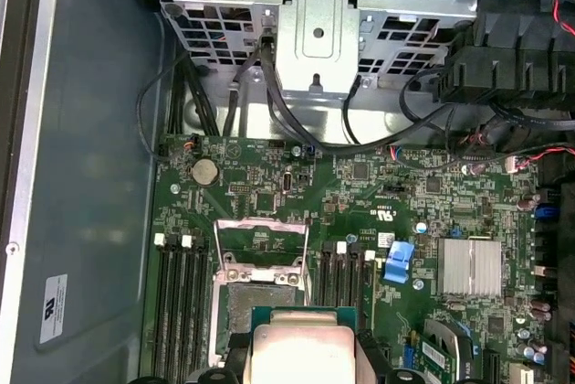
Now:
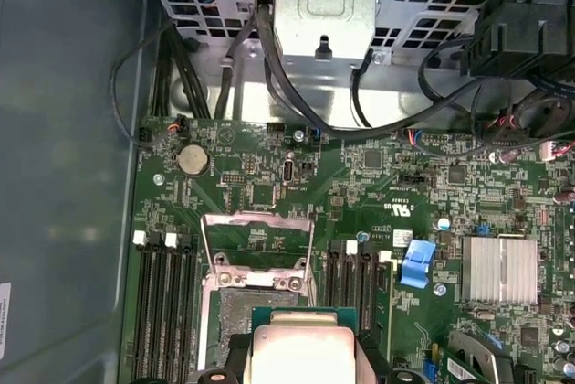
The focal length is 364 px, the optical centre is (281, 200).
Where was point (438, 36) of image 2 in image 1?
[416, 65]
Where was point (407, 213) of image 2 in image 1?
[390, 218]
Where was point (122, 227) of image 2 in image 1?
[144, 230]
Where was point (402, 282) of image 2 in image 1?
[386, 277]
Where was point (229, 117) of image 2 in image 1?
[235, 134]
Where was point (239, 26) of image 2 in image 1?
[245, 56]
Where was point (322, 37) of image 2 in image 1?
[315, 75]
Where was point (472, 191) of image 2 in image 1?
[446, 199]
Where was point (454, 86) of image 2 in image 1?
[430, 109]
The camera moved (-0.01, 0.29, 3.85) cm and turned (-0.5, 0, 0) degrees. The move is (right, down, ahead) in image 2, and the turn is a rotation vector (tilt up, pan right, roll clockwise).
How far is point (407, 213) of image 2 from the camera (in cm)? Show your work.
In image 1: (390, 218)
Lens distortion: small
Without the rotation = (390, 218) rotated by (0.5, 0, 0) degrees = (390, 215)
Parallax in x = 390 - 407 = -17 px
Pixels from centre = 390 - 281 = 109 px
Depth = (focal length * move right - pixels from centre * move ahead) / parallax = (364 * (-0.01) - 109 * 3.85) / (-17) = (-3.64 - 419.65) / (-17) = -423.29 / (-17) = 24.9 cm
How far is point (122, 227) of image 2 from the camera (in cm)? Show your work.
In image 1: (144, 230)
Lens distortion: small
Without the rotation = (144, 230) rotated by (0.5, 0, 0) degrees = (144, 227)
Parallax in x = 144 - 122 = 22 px
Pixels from centre = 144 - 281 = -137 px
Depth = (focal length * move right - pixels from centre * move ahead) / parallax = (364 * (-0.01) - (-137) * 3.85) / 22 = (-3.64 - (-527.45)) / 22 = 523.81 / 22 = 23.8 cm
